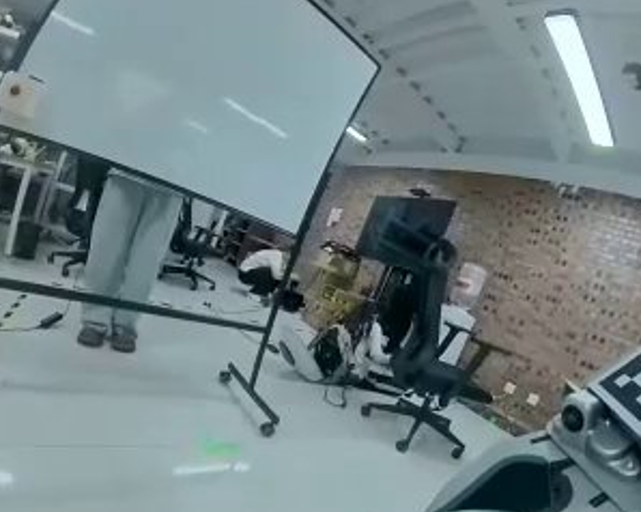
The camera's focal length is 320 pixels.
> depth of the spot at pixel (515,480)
169 mm
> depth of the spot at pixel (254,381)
1977 mm
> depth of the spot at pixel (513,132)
4234 mm
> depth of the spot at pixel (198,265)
5487 mm
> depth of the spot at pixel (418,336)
2147 mm
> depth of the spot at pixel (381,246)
4459 mm
